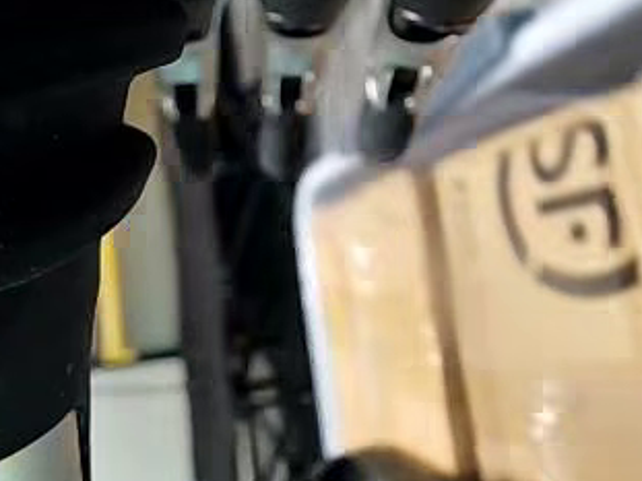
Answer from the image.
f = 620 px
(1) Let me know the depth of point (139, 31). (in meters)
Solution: 0.066
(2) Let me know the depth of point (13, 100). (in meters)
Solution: 0.055
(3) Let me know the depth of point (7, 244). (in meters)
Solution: 0.060
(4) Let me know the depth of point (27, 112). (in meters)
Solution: 0.057
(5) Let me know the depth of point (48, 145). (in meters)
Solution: 0.062
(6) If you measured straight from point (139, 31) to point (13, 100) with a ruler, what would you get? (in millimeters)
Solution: 18
